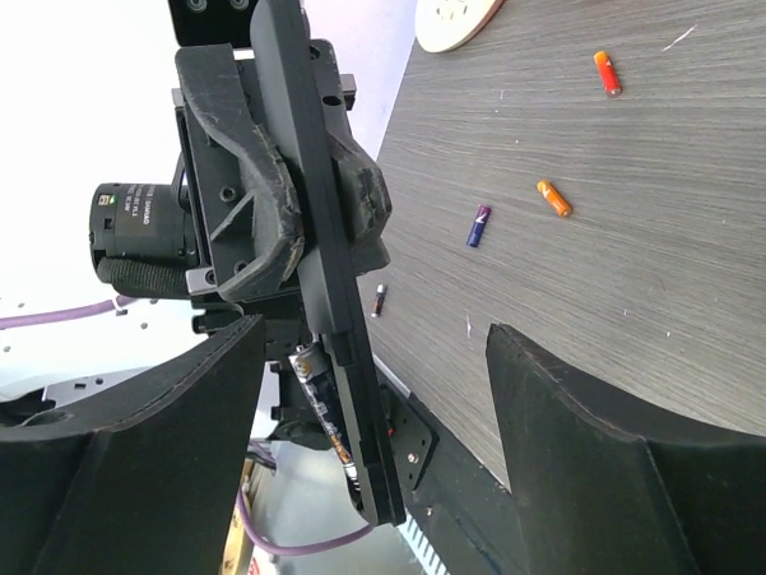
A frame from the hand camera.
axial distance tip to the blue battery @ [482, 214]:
11.0 in
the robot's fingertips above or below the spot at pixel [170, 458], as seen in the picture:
above
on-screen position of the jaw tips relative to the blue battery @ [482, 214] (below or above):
below
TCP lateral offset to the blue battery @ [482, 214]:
3.9 in to the right
